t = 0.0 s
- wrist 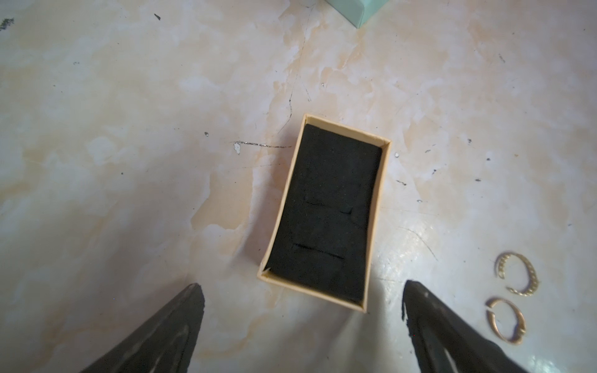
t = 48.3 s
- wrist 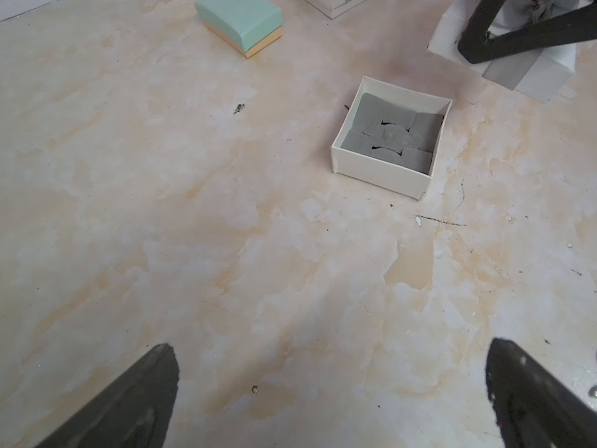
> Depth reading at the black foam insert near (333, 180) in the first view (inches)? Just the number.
4.0
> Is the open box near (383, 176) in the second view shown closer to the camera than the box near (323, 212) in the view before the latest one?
no
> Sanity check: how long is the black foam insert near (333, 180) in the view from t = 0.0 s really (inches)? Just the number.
2.7
